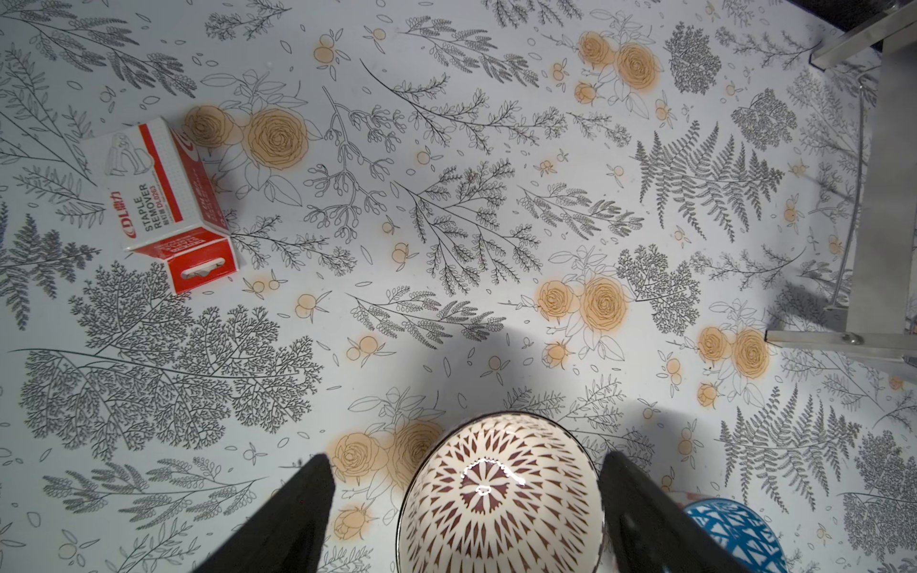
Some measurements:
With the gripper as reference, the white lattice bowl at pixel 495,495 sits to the right.
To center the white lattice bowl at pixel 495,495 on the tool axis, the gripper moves 0.9 inches right and 4.9 inches down.
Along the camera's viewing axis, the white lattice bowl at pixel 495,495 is 8.4 inches out.
